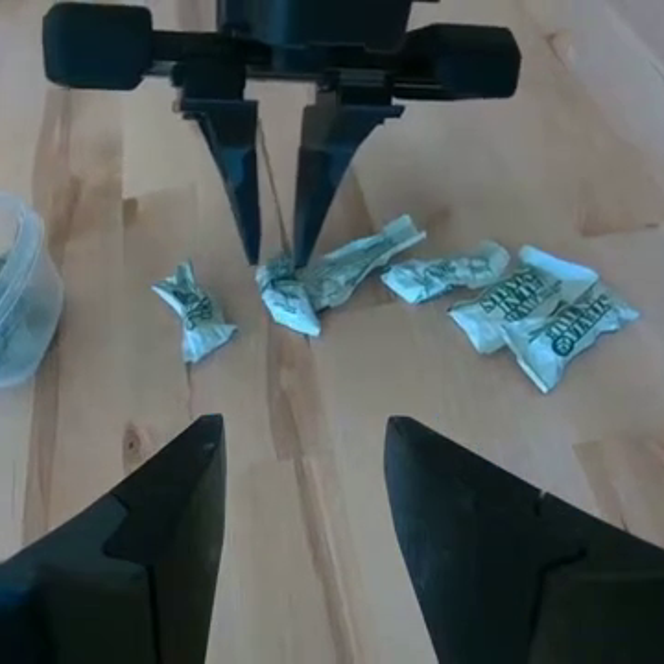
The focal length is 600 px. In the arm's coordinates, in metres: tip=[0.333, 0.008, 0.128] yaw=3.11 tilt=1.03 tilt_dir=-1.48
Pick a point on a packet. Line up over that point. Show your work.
Packet: pixel (548, 283)
Going straight down, the gripper lands at: (353, 612)
Offset right in the picture ≈ 0.096 m
Offset up in the picture ≈ 0.122 m
Picture right, in the arm's axes = (cos(yaw), sin(yaw)) = (cos(3.11), sin(3.11)) = (-1.000, 0.032)
Picture up, in the arm's axes = (-sin(yaw), cos(yaw)) = (-0.032, -1.000)
Move = offset right × picture right + offset up × picture up = 0.096 × (-1.000, 0.032) + 0.122 × (-0.032, -1.000) = (-0.100, -0.119) m
New position = tip + move = (0.333, 0.008) + (-0.100, -0.119) = (0.233, -0.111) m
Length of the move = √((-0.100)² + (-0.119)²) = 0.155 m
Lined up before moving (within 0.02 m)? 0.155 ≥ 0.02, so no
